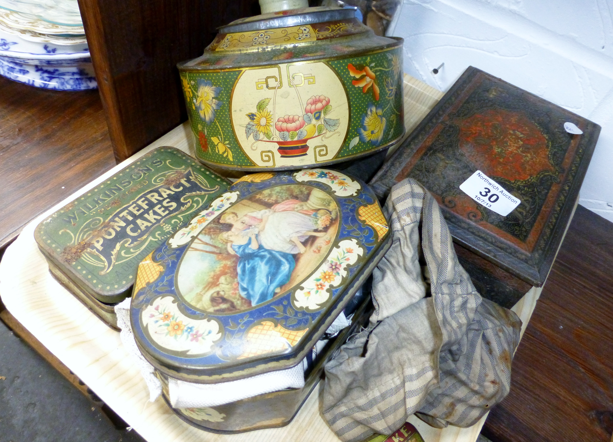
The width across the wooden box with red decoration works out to 19.5 centimeters.
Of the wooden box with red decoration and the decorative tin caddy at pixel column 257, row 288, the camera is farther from the wooden box with red decoration.
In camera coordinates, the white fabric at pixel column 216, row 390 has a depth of 38.1 centimeters.
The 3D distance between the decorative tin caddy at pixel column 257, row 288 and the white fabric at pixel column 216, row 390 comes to 7.1 centimeters.
